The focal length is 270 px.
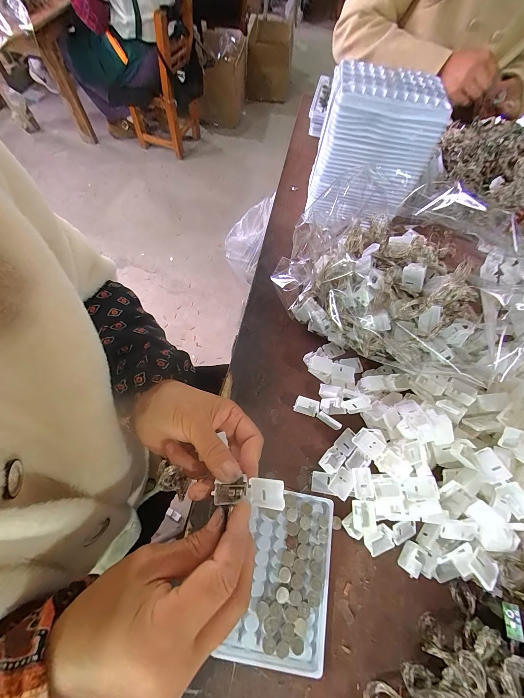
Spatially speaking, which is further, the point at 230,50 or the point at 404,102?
the point at 230,50

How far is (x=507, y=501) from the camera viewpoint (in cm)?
23.3

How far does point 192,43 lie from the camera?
1.264 meters

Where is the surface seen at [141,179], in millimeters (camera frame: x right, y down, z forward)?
(-634, -896, 1408)

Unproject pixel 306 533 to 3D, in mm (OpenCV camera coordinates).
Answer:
(42, 177, 256)

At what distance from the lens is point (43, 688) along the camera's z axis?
0.450 feet

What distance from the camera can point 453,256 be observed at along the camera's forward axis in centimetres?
31.2

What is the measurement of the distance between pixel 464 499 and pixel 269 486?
0.656 feet

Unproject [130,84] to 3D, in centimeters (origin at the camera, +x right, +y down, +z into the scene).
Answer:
(-64.0, -128.8, 130.1)

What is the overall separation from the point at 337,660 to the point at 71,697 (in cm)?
20.4

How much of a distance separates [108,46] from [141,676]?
76.93 inches

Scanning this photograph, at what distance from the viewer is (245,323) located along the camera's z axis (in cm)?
34.9

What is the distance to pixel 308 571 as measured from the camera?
24.7 cm

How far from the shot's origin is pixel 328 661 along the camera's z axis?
22.8cm

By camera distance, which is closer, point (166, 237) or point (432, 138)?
point (432, 138)

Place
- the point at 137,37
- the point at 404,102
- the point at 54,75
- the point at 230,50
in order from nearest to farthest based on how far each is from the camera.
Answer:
the point at 404,102
the point at 137,37
the point at 54,75
the point at 230,50

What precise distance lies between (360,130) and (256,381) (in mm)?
317

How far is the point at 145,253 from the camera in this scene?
1281mm

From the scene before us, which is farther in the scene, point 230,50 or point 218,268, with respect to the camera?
point 230,50

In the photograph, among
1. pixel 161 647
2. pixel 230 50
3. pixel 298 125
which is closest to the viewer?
pixel 161 647

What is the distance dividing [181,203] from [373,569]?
166.5 cm

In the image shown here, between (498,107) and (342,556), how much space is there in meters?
0.891

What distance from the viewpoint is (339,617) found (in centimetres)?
24.0
